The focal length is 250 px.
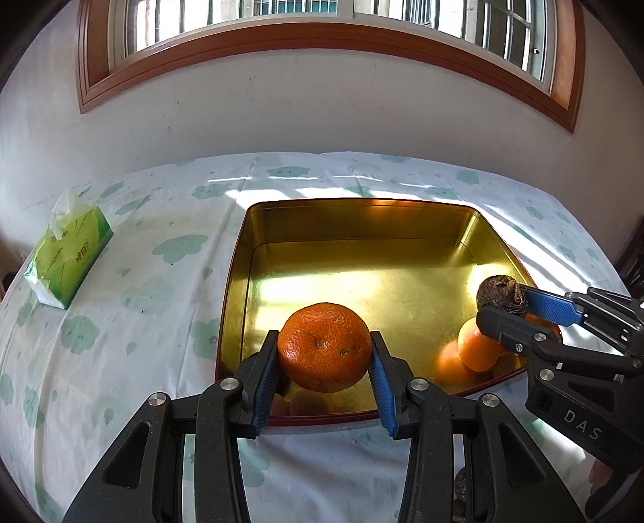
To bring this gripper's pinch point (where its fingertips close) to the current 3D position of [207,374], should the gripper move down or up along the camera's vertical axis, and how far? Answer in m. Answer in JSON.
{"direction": "down", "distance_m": 0.037}

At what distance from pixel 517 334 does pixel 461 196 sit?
32.2 centimetres

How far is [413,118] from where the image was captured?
1.559 ft

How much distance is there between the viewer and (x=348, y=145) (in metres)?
0.529

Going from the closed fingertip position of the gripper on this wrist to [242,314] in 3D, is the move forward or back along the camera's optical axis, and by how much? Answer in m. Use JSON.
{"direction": "forward", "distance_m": 0.044}

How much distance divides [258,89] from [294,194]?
338mm

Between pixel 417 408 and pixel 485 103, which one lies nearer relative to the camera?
pixel 417 408

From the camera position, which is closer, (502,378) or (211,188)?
(502,378)

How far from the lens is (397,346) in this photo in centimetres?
17.2

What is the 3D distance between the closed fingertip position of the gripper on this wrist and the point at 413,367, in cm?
7.9

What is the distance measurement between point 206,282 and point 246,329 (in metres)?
0.066

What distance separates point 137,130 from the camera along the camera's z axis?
44.0 cm

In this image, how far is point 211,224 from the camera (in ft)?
0.878

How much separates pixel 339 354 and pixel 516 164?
2.645ft

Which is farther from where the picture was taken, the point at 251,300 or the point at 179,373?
the point at 251,300

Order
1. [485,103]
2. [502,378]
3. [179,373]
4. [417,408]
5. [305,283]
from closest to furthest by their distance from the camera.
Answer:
[417,408] → [502,378] → [179,373] → [305,283] → [485,103]

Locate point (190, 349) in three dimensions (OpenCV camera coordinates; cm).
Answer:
(-10.0, 5.8, 16.1)

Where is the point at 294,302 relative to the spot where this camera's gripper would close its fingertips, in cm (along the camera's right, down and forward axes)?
(-2.3, -1.0, 6.7)

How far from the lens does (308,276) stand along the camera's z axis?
8.50 inches

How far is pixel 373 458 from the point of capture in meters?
0.117

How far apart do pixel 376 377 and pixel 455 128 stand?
64.1 centimetres

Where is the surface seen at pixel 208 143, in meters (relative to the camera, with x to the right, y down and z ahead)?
(-0.283, -0.317, 0.503)

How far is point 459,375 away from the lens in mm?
154

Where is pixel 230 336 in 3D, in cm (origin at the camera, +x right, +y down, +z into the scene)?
(-5.5, 3.8, 13.6)

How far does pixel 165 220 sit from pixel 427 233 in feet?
1.069

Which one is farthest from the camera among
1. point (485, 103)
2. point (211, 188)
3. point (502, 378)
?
point (485, 103)

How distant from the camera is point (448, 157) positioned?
539 mm
